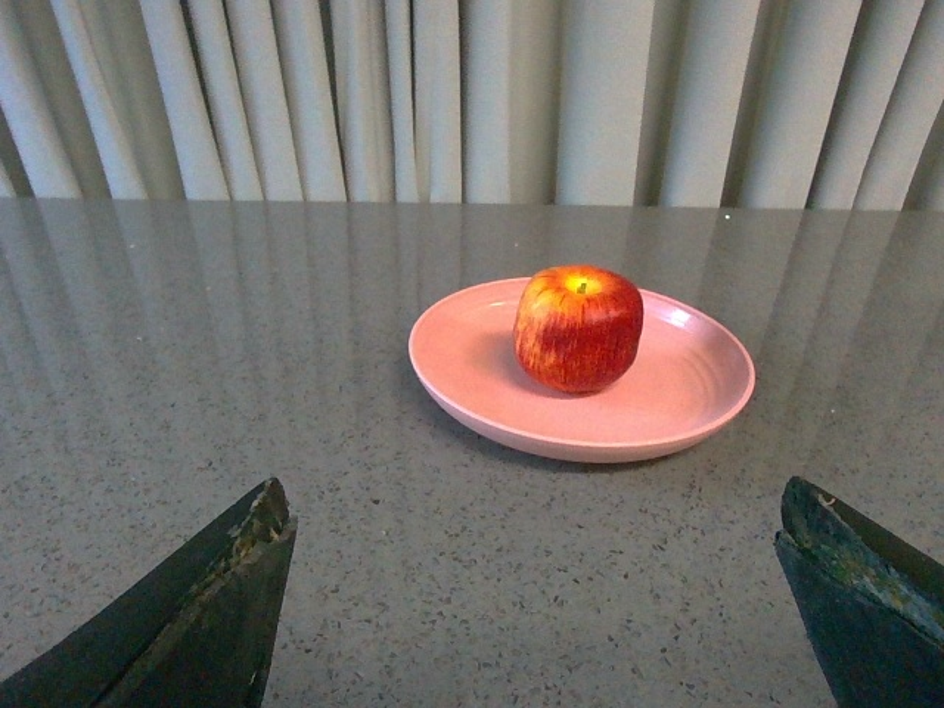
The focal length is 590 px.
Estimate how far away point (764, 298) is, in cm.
48.4
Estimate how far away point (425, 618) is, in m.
0.214
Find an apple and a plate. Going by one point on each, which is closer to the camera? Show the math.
Apple: at (578, 328), depth: about 29.9 cm
Plate: at (695, 398), depth: about 33.0 cm
Compare the depths: 29.9 < 33.0
Answer: apple
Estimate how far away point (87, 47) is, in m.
0.622
